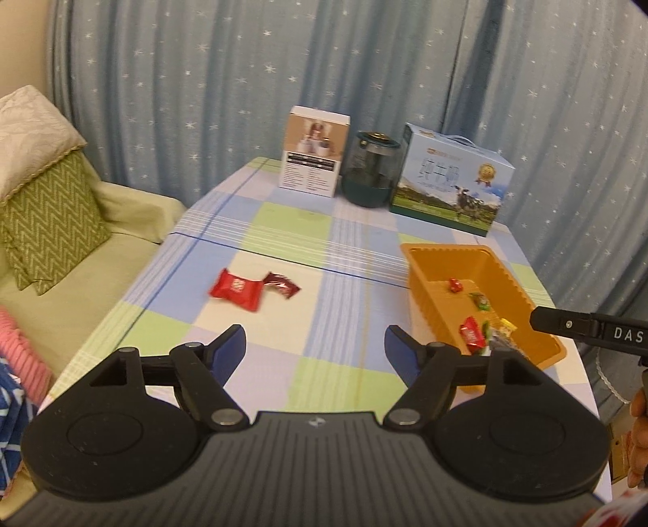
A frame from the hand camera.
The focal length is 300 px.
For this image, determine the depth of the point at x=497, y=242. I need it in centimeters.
69.4

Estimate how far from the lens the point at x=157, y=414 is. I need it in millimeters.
55

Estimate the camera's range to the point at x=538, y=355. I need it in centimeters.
37.3

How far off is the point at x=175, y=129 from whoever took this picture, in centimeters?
89.7

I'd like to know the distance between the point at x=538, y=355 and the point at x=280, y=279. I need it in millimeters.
437

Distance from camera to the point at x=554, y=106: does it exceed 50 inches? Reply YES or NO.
NO.

